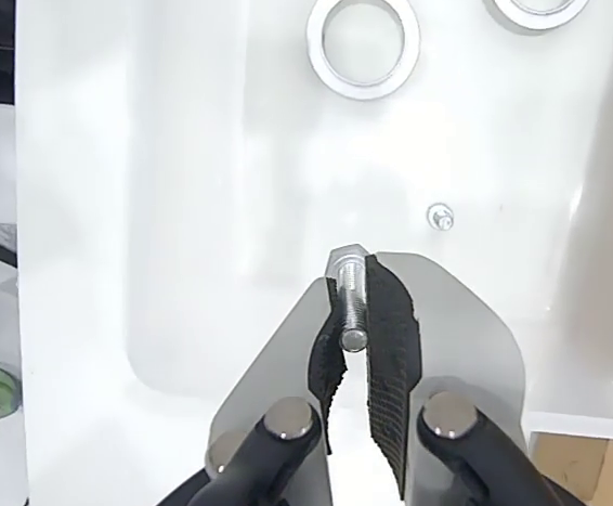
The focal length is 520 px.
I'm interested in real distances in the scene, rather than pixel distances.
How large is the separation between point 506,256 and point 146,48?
195mm

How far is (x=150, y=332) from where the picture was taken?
0.270 m

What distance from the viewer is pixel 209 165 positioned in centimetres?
26.4

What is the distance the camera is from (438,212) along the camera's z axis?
0.254 m

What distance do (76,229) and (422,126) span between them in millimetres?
176

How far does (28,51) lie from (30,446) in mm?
208

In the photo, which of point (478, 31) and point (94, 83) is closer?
point (478, 31)

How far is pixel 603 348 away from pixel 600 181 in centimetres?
8.2

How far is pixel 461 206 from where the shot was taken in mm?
255

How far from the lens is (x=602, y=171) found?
0.235 meters

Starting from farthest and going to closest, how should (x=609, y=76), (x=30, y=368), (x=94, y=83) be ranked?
(x=30, y=368) → (x=94, y=83) → (x=609, y=76)

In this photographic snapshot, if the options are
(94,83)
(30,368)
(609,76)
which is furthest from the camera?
(30,368)

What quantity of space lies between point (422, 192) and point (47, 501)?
0.913ft

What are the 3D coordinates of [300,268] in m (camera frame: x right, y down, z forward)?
(-0.005, 0.008, 0.270)

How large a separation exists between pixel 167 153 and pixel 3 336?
39.71 inches

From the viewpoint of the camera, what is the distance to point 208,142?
26.2 centimetres

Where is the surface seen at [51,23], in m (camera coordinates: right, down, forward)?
(-0.112, -0.101, 0.257)

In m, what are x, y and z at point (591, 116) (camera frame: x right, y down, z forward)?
(0.135, -0.067, 0.238)

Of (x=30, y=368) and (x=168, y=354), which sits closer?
(x=168, y=354)

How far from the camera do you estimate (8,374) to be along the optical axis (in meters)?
1.075

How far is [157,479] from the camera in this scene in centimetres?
31.2

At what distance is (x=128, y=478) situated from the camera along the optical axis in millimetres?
313

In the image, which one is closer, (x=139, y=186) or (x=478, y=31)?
(x=478, y=31)
